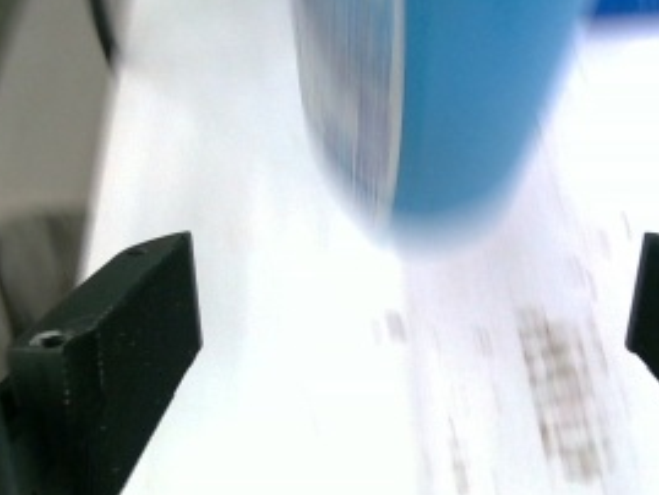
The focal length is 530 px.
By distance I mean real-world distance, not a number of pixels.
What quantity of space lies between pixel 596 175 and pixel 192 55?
26.4 cm

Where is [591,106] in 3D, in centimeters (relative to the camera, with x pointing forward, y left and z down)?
(31.1, -16.0, -8.6)

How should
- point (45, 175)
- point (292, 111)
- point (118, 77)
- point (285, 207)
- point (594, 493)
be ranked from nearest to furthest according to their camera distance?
point (594, 493), point (285, 207), point (292, 111), point (118, 77), point (45, 175)

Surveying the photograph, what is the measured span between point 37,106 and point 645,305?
135.1cm

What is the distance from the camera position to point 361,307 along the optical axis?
27.2 centimetres

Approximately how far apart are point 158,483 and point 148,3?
0.311 m

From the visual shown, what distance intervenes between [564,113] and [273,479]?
0.258 meters

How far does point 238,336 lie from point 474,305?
119 mm

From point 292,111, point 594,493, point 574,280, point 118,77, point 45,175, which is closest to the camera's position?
point 594,493

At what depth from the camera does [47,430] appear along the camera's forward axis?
0.223 ft

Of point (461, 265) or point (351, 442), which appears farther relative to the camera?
point (461, 265)

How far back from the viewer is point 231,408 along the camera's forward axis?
0.257m

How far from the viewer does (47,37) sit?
1.286 m

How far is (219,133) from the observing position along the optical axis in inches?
12.76

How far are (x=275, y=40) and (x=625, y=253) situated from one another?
25.2 cm

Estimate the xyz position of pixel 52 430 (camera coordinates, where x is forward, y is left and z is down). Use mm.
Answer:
(68, 34, 22)

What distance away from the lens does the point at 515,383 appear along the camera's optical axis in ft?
0.818

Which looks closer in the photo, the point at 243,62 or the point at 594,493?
the point at 594,493

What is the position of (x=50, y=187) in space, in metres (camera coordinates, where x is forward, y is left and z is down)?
(1.117, 0.567, -0.123)

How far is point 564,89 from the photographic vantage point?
318 millimetres

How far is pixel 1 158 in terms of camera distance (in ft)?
3.791

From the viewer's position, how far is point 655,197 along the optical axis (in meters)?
0.283
